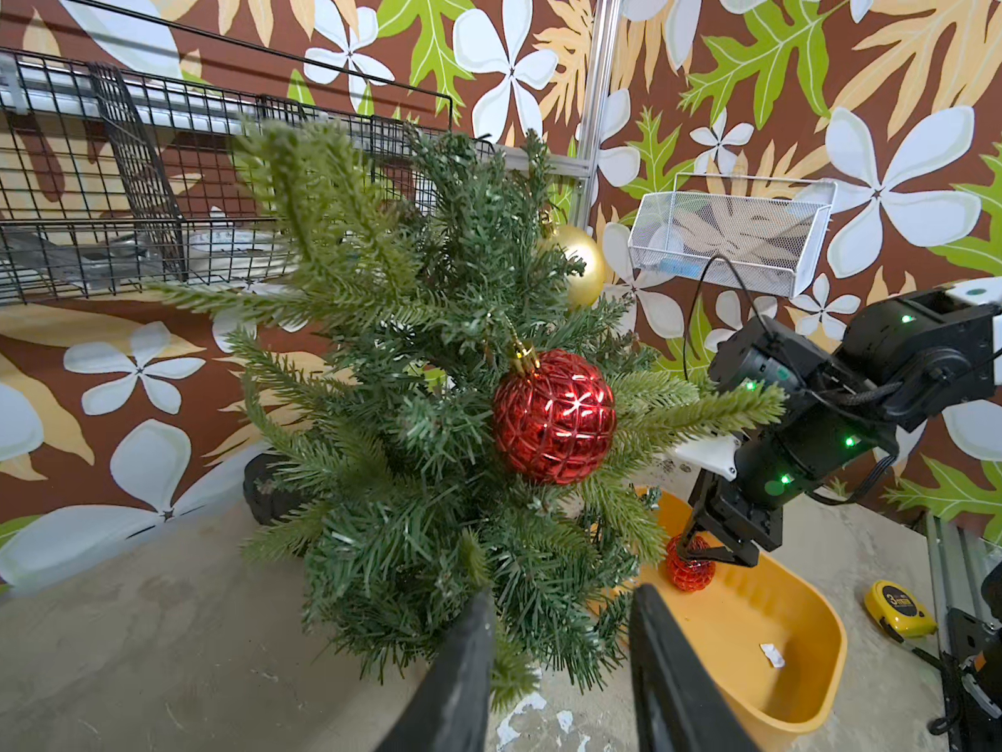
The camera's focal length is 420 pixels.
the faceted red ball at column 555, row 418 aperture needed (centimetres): 5
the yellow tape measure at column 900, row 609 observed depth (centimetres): 47
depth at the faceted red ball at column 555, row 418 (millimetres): 162
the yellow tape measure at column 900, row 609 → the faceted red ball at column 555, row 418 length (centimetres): 54
